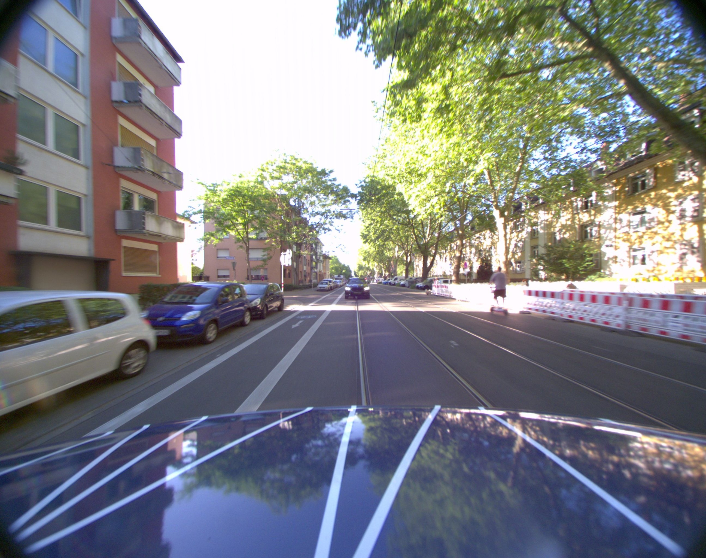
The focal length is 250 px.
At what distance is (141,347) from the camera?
4330 mm

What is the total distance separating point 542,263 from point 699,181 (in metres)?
10.9

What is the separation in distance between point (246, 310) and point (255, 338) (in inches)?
59.1

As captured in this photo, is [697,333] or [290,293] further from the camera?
[290,293]

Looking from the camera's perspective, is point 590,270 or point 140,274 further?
point 590,270

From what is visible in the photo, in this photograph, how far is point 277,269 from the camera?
1383 inches

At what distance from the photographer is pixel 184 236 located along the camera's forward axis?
1337 cm

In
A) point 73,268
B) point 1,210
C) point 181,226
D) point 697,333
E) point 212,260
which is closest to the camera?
point 697,333

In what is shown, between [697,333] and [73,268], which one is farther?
[73,268]

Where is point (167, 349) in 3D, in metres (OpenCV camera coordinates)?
(-4.15, 1.49, 5.51)

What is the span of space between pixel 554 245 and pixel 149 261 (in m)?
37.0

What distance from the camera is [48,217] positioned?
9900mm

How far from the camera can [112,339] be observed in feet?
12.6

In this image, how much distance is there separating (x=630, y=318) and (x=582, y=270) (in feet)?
66.5

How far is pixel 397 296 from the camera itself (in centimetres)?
2291

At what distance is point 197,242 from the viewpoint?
2602cm

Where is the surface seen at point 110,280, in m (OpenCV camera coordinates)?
(-10.38, -0.04, 10.56)

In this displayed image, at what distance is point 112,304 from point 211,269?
3516cm

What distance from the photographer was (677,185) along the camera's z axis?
673 inches

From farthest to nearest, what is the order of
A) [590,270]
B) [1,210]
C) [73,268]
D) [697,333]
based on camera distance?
[590,270] → [73,268] → [1,210] → [697,333]

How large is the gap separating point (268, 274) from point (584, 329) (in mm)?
33478

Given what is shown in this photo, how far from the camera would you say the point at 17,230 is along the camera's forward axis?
7.72 meters

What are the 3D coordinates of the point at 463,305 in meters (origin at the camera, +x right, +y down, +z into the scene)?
(7.01, 1.48, 15.88)
